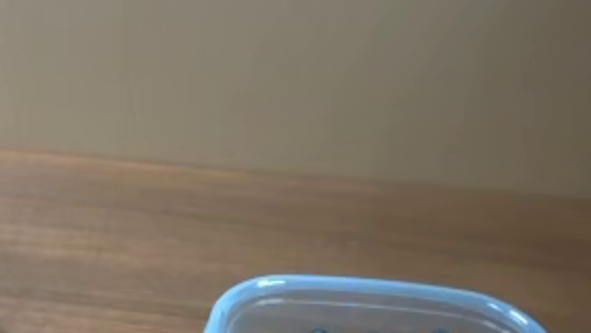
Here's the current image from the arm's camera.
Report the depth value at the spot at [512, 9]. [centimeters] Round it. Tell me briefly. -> Measured from the camera, the spot at [512, 9] is 59 cm away.
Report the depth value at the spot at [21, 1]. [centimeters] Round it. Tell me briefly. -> Measured from the camera, the spot at [21, 1] is 57 cm away.
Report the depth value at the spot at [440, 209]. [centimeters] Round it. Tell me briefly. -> Measured from the camera, the spot at [440, 209] is 61 cm away.
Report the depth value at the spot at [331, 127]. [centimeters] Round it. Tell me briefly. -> Measured from the camera, the spot at [331, 127] is 63 cm away.
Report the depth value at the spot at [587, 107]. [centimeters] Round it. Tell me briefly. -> Measured from the camera, the spot at [587, 107] is 63 cm away.
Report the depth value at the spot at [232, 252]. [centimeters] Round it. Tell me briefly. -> Measured from the camera, the spot at [232, 252] is 50 cm away.
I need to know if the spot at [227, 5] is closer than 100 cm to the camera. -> Yep
